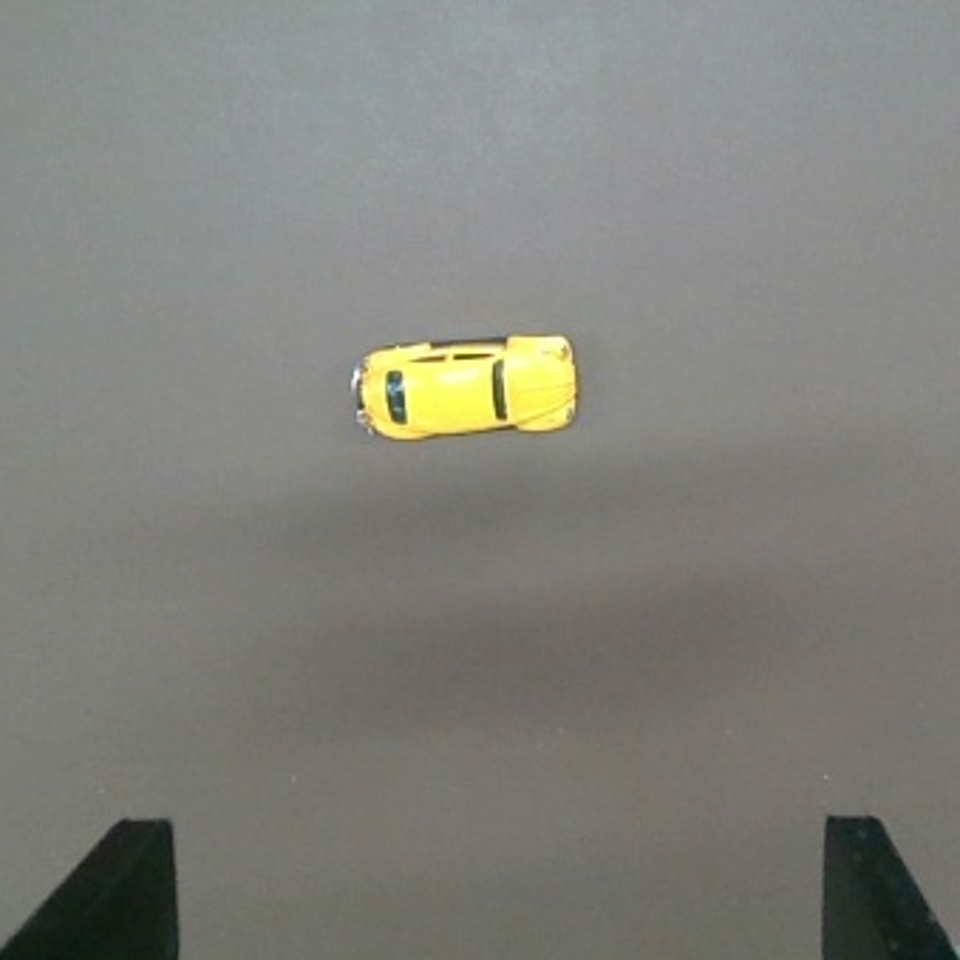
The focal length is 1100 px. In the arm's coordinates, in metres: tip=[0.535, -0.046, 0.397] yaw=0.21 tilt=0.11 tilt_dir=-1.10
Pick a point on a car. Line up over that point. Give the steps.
Car: at (414, 392)
Spot straight below the gripper: (528, 396)
Error right in the image ≈ -0.055 m
Error up in the image ≈ 0.006 m
Image right, in the arm's axes = (cos(yaw), sin(yaw)) = (cos(0.21), sin(0.21)) = (0.978, 0.208)
Image up, in the arm's axes = (-sin(yaw), cos(yaw)) = (-0.208, 0.978)
Move = error right × image right + error up × image up = -0.055 × (0.978, 0.208) + 0.006 × (-0.208, 0.978) = (-0.055, -0.006) m
New position = tip + move = (0.535, -0.046) + (-0.055, -0.006) = (0.480, -0.052) m
Length of the move = √((-0.055)² + (-0.006)²) = 0.055 m
Lined up before moving (within 0.02 m)? 0.055 ≥ 0.02, so no
